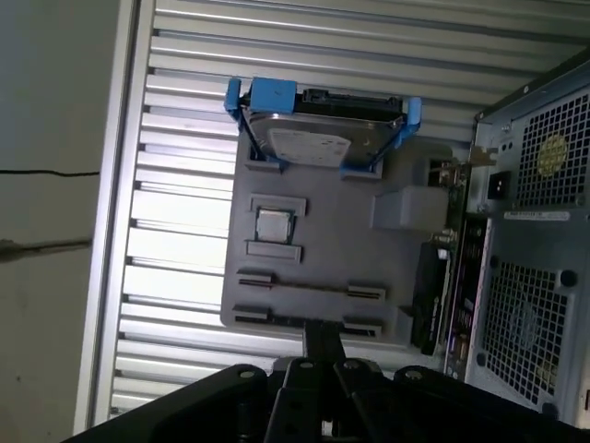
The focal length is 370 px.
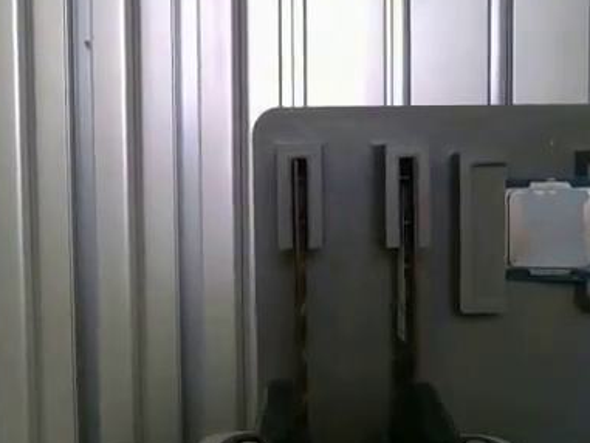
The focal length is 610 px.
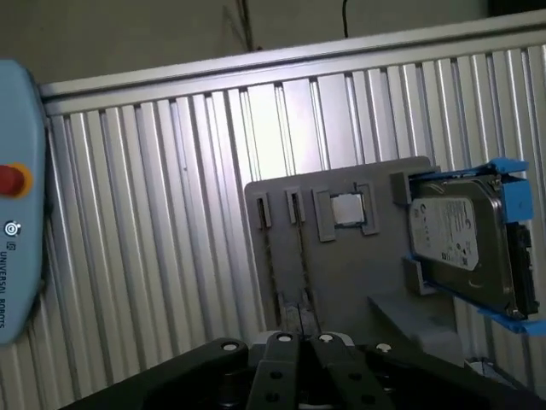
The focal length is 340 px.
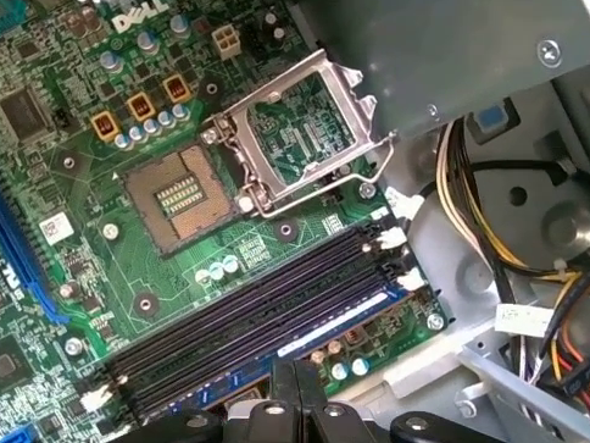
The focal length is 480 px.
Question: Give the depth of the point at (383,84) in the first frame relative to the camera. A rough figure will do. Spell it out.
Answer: three hundred sixty-eight millimetres

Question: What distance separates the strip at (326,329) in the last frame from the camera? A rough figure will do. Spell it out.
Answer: two hundred eight millimetres

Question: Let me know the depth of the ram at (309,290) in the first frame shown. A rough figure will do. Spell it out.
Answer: three hundred sixty-one millimetres

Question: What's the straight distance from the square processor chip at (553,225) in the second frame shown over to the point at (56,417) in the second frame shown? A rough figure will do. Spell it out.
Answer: one hundred ninety-seven millimetres

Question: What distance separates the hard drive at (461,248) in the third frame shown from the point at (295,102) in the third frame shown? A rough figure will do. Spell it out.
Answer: two hundred twenty millimetres

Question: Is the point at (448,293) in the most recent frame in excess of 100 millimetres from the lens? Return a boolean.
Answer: true

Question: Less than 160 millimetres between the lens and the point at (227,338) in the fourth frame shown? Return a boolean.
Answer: false

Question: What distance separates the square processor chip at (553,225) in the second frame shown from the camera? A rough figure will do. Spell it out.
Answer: two hundred fifteen millimetres

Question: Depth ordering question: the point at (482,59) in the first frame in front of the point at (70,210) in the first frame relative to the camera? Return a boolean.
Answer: true

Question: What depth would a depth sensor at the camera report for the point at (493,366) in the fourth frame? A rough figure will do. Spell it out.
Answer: two hundred fourteen millimetres

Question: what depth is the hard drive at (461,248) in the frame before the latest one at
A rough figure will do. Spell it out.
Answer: two hundred seventy millimetres

